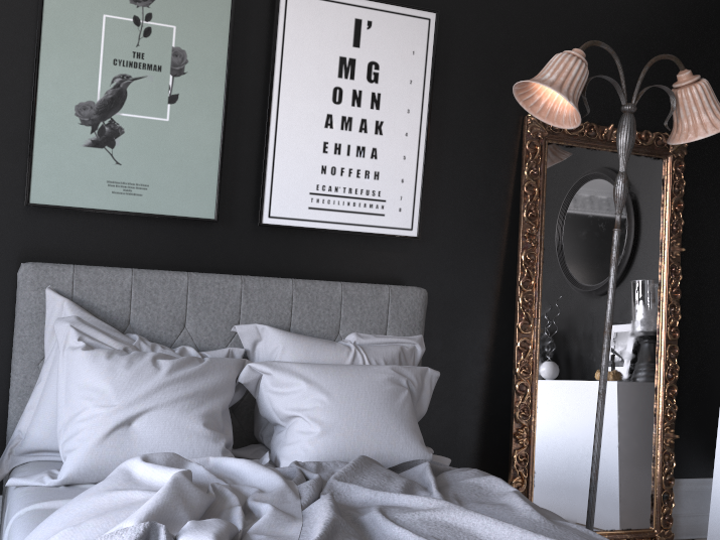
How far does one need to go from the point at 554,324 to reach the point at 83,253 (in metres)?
2.28

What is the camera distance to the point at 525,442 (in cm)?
435

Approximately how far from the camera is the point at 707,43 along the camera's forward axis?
15.9ft

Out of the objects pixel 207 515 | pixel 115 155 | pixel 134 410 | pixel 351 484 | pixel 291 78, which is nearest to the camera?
pixel 207 515

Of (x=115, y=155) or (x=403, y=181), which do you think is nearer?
(x=115, y=155)

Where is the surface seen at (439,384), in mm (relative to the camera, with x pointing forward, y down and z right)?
(4369, 559, 389)

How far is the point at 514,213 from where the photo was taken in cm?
446

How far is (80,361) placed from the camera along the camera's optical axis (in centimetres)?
323

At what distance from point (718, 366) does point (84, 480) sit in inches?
140

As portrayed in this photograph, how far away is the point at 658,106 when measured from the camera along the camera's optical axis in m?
4.74

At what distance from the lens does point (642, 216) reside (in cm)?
467

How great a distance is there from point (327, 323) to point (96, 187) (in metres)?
1.14

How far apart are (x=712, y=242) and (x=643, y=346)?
769 millimetres

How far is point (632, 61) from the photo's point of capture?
4.67 metres

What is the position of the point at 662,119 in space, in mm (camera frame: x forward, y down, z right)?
(4760, -800, 1604)

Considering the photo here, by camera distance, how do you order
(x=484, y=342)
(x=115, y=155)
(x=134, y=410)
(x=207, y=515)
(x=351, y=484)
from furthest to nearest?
(x=484, y=342), (x=115, y=155), (x=134, y=410), (x=351, y=484), (x=207, y=515)

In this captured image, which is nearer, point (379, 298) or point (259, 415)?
point (259, 415)

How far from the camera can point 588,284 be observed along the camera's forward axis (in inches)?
179

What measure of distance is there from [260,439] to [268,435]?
2.5 inches

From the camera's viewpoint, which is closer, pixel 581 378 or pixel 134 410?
pixel 134 410

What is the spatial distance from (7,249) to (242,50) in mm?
1303

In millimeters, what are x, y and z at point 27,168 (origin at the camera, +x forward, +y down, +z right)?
(3566, -406, -1333)

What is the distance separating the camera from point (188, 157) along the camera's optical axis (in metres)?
3.80
